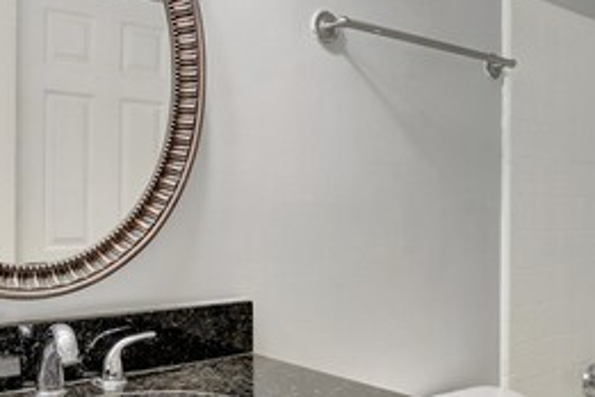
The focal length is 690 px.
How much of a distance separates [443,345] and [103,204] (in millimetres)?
999

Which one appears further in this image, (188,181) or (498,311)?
(498,311)

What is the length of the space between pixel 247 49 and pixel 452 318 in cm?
91

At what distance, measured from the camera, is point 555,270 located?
2117mm

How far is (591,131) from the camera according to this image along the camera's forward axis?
7.46 feet

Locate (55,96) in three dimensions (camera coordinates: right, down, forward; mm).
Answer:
(-397, -170, 1185)

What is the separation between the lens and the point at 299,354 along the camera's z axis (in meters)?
1.51

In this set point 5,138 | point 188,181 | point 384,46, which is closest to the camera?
point 5,138

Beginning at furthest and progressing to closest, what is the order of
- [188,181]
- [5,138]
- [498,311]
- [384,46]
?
1. [498,311]
2. [384,46]
3. [188,181]
4. [5,138]

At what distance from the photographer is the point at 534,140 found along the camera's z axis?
81.1 inches

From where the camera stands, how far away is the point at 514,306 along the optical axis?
1.98 metres

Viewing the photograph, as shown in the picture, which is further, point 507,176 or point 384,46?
point 507,176

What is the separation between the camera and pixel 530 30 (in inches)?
80.6

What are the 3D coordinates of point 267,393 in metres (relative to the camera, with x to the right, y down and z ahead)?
(-0.04, 0.30, 1.09)

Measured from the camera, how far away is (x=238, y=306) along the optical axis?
136cm

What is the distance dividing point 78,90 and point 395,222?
82 centimetres

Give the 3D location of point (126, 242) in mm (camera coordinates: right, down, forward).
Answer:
(-294, 77, 1240)

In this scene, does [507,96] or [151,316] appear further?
[507,96]

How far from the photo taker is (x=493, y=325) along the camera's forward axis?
195 cm

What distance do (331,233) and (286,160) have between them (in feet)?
0.68

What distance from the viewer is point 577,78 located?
222 centimetres

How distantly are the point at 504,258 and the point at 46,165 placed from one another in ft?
4.31

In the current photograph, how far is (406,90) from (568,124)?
0.77m
